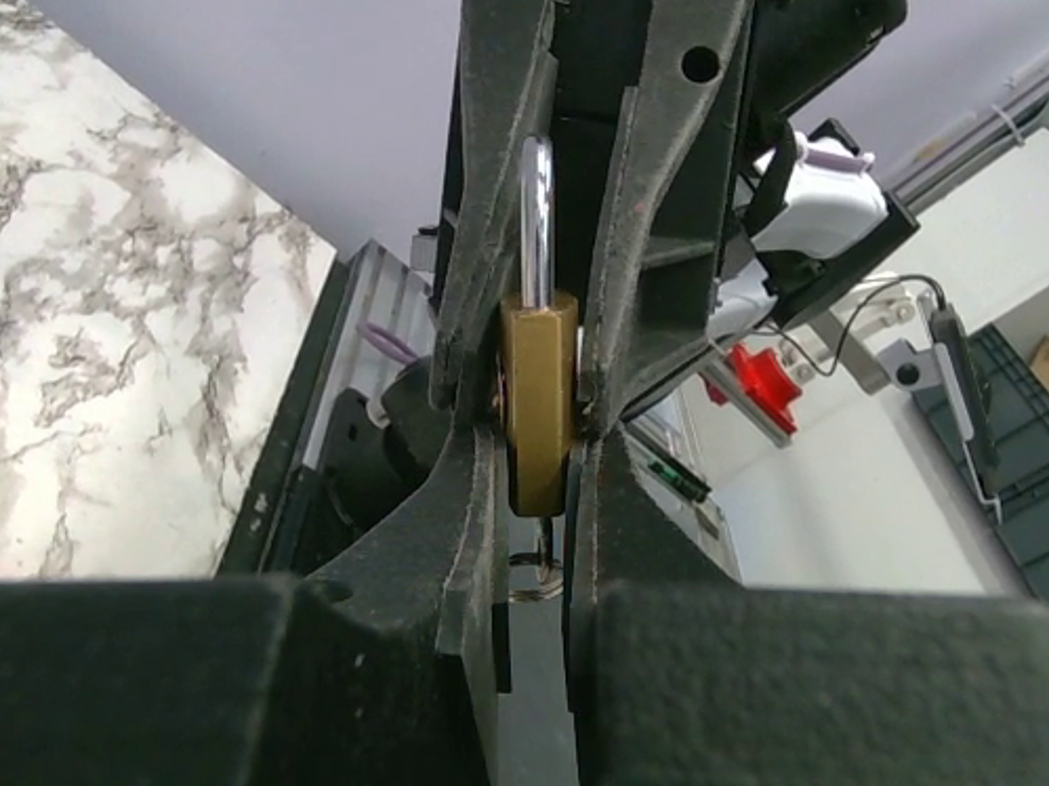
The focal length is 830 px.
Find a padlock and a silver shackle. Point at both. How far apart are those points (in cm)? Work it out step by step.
Padlock: at (535, 417), depth: about 12.1 cm
Silver shackle: at (535, 219), depth: about 12.0 cm
Offset across the image: about 2.9 cm
Depth offset = 12.1 - 12.0 = 0.1 cm
Straight-line distance = sqrt(offset across the image^2 + depth offset^2) = sqrt(2.9^2 + 0.1^2) = 2.9 cm
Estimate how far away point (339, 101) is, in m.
0.70
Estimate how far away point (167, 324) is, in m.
0.53
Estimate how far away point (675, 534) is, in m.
0.09
